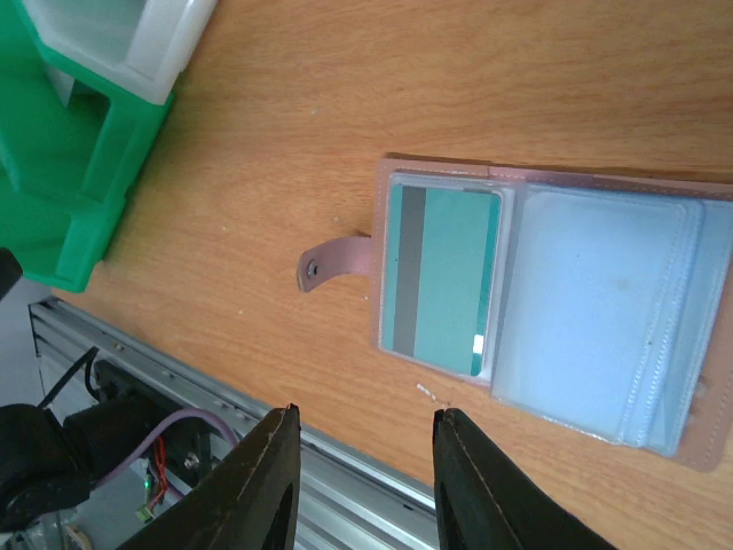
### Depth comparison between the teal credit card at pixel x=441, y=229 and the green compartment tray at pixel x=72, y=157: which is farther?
The green compartment tray

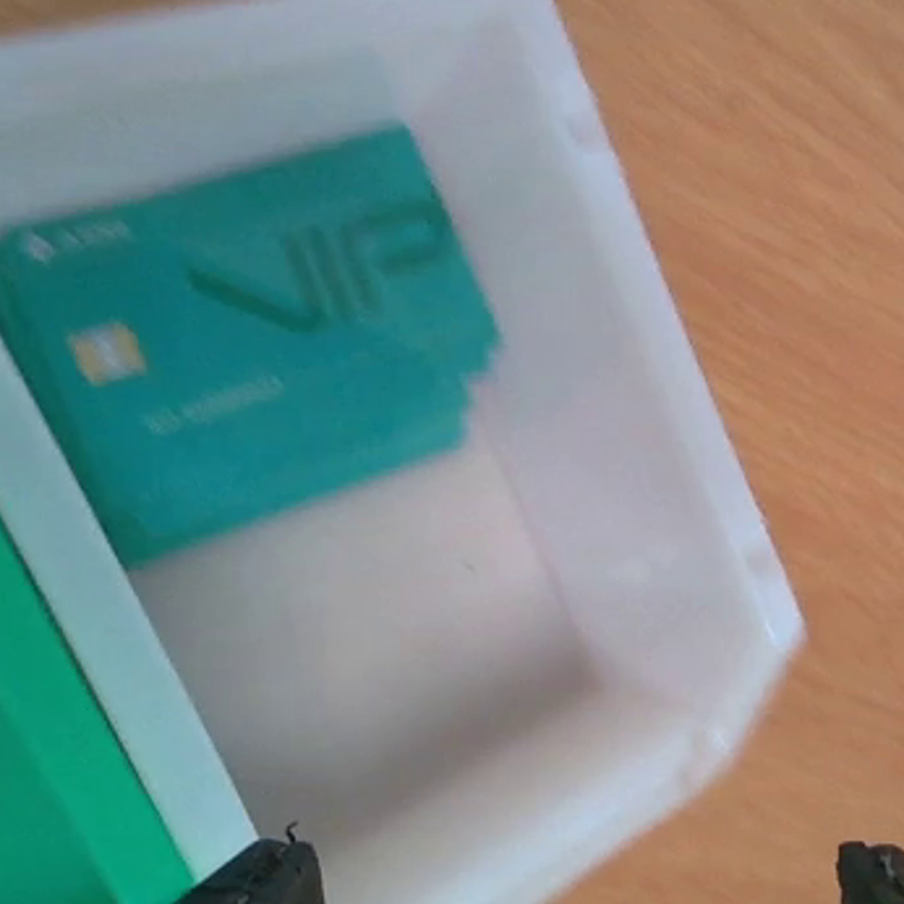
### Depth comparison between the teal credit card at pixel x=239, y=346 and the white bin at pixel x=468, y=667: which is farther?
The white bin

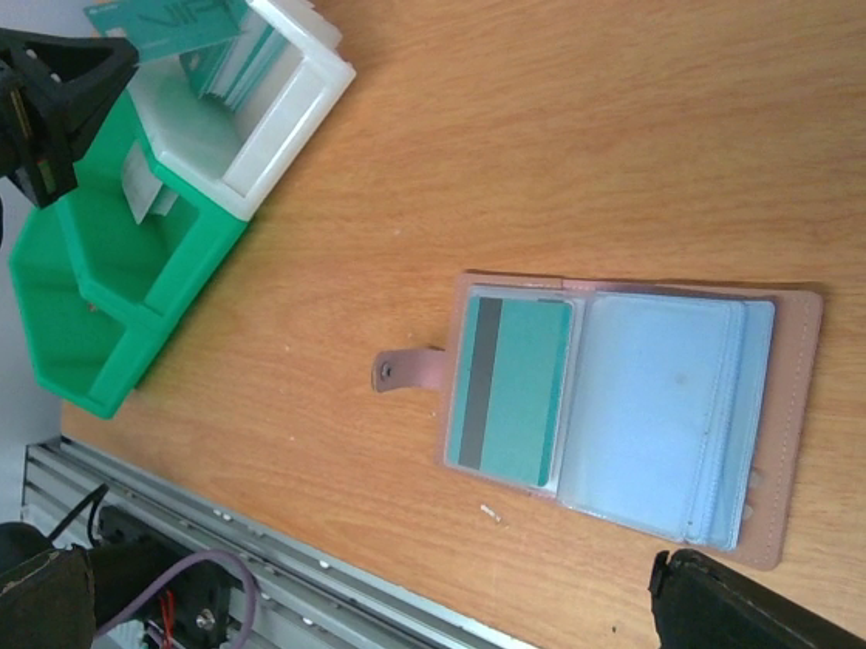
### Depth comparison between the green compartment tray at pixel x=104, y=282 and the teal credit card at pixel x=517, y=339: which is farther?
The green compartment tray

